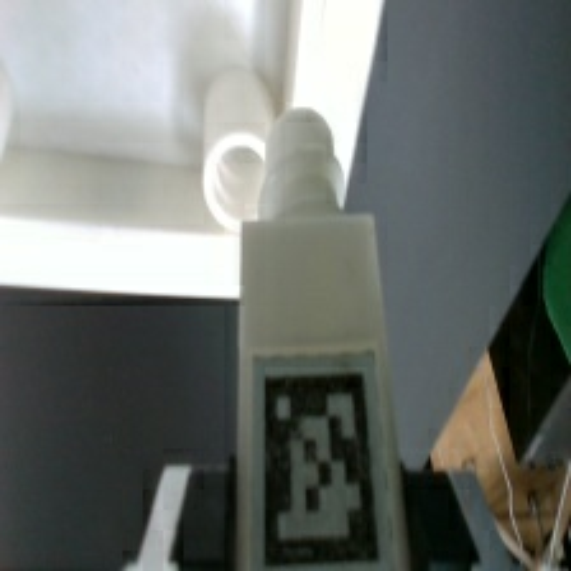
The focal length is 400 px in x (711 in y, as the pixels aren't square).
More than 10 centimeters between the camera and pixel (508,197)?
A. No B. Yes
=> B
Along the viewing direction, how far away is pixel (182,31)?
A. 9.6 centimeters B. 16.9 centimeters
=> B
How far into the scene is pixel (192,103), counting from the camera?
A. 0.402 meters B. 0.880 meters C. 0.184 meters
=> C
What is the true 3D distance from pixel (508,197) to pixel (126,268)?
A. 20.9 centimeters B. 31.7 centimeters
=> A
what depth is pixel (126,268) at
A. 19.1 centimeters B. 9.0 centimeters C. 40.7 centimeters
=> A
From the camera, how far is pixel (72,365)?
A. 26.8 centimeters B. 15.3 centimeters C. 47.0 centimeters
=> A
